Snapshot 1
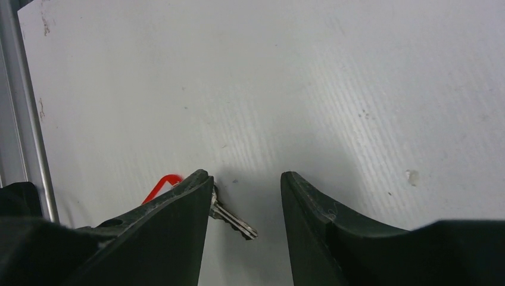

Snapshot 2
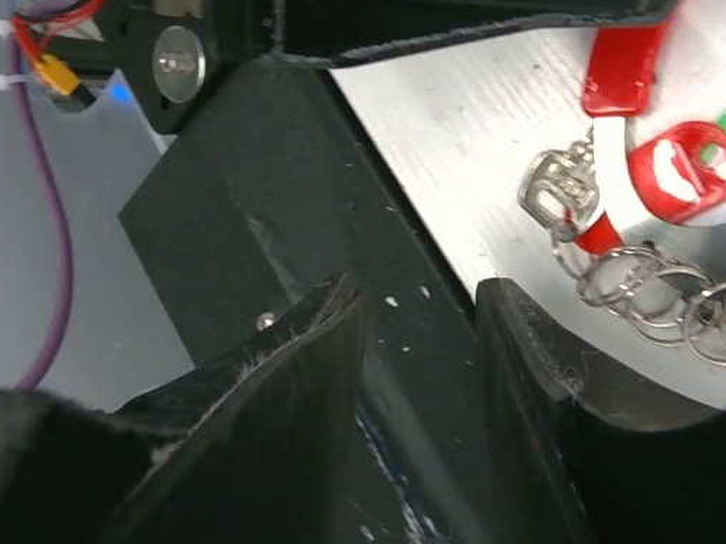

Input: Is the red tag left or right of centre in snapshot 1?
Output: Left
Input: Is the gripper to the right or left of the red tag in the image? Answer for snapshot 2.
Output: Left
